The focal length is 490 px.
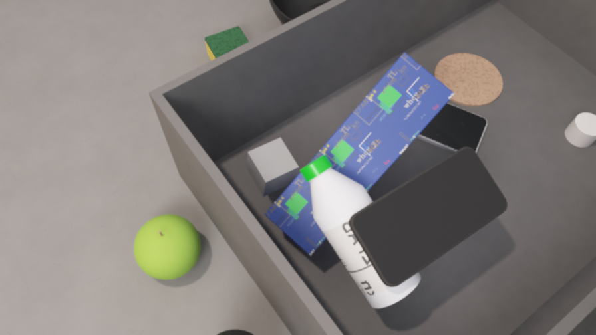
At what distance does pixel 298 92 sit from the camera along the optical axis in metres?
0.650

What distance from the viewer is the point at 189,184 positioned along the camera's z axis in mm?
597

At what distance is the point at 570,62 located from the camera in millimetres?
750

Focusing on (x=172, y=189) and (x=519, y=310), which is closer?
(x=519, y=310)

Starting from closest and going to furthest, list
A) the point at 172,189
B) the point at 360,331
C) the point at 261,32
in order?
the point at 360,331, the point at 172,189, the point at 261,32

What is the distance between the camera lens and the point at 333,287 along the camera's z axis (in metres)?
0.565

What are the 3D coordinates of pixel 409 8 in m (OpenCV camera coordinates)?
(0.152, -0.216, 0.668)

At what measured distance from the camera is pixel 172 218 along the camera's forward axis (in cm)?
54.2

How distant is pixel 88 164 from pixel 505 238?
1.768ft

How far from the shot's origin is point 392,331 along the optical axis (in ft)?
1.777

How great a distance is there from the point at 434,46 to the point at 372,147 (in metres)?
0.330

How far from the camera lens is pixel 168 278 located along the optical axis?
536 millimetres

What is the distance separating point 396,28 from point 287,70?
192 mm

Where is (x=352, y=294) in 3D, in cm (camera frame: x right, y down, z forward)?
(6.2, 14.5, 56.1)

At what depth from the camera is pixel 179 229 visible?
1.745 ft

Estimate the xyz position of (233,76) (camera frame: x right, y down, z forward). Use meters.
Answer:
(-0.071, -0.101, 0.539)

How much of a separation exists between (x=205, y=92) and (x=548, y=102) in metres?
0.496

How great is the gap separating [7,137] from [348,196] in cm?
48.7

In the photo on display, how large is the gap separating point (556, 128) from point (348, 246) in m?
0.407

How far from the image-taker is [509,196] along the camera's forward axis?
0.630 metres

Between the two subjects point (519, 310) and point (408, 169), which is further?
point (408, 169)

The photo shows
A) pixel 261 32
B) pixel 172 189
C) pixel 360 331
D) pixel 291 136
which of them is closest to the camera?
pixel 360 331
